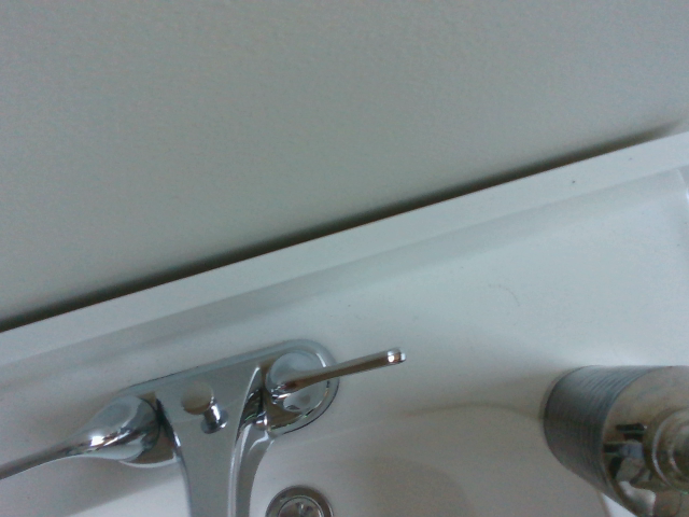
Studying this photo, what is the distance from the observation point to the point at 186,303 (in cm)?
36.4

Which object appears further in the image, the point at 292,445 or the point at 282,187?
the point at 292,445

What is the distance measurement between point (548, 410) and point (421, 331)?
8.6 centimetres

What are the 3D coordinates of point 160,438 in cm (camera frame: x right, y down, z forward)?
(-10.5, 10.6, 37.4)

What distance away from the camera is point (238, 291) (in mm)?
363

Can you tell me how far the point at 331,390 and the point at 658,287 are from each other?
20.8 centimetres

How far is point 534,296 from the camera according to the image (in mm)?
402

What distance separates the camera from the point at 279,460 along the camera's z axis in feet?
1.308

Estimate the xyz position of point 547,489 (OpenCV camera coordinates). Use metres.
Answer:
(0.118, 0.139, 0.386)

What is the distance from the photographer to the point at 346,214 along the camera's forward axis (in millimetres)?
371

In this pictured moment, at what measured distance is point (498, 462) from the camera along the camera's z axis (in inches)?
15.36

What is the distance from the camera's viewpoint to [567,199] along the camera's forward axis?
1.196ft

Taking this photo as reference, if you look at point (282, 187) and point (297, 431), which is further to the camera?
point (297, 431)

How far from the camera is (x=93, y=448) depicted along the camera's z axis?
343 mm

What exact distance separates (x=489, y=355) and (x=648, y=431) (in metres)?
0.141

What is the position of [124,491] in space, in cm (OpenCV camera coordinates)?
(-13.6, 14.7, 40.3)

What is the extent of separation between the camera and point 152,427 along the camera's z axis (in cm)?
36.6

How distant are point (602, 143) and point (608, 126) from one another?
0.022m

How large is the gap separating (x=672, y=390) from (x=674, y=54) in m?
0.140

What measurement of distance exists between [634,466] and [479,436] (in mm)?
137
